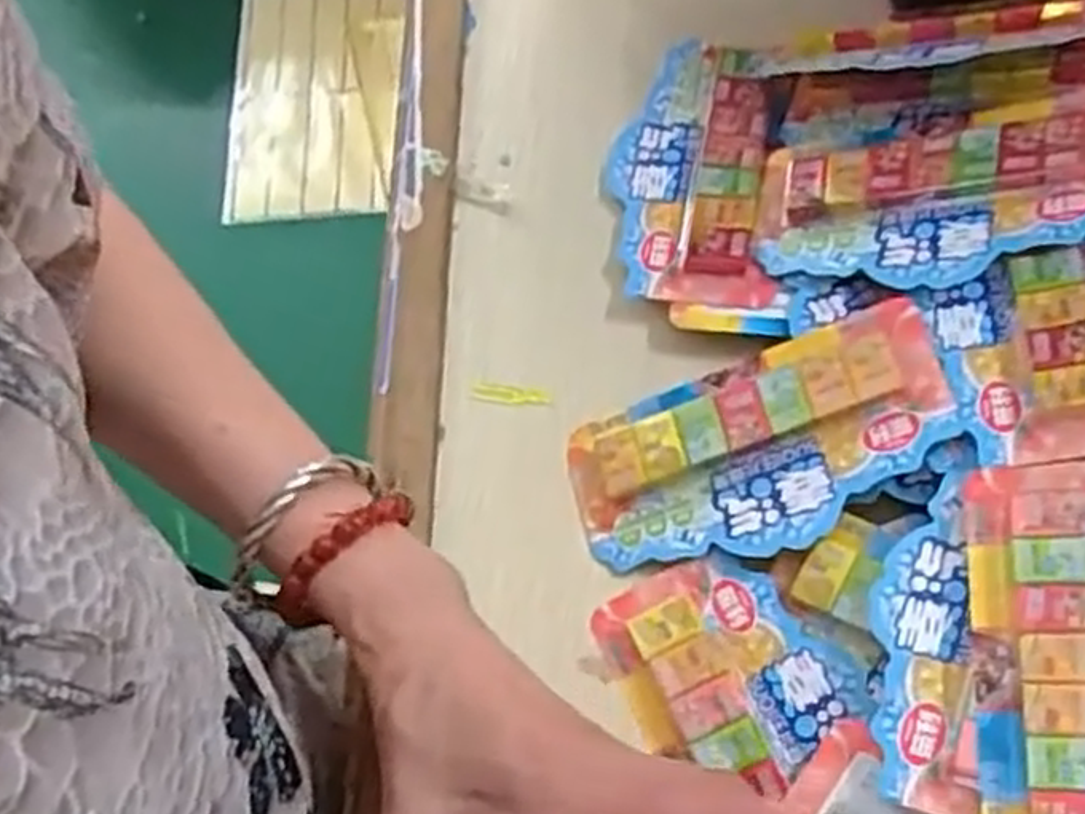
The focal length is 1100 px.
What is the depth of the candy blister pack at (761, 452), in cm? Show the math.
Opposite edges: (586, 537), (948, 382)
Real size ~ 15.0 cm
Apparent size = sqrt((948 - 586)**2 + (537 - 382)**2) = 394 px
Depth = focal length * real size / apparent size = 1100 * 15.0 / 394 = 41.9 cm
